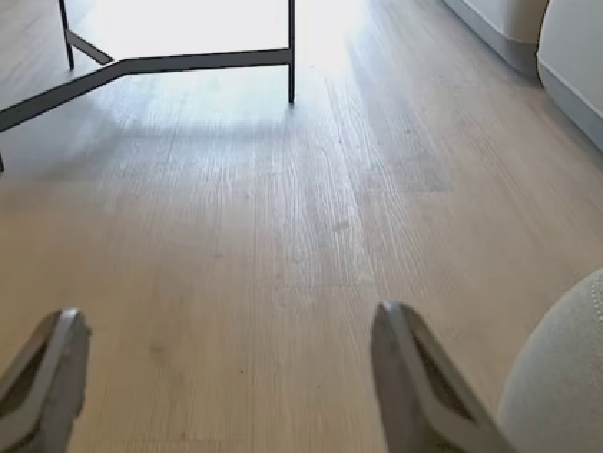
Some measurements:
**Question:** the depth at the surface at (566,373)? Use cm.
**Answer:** 43.7cm

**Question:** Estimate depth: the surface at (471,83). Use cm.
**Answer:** 170.3cm

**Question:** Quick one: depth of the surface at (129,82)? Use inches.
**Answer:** 70.4in

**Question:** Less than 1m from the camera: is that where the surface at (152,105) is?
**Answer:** No

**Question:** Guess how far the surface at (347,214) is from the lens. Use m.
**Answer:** 1.188m

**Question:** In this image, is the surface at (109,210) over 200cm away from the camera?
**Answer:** No

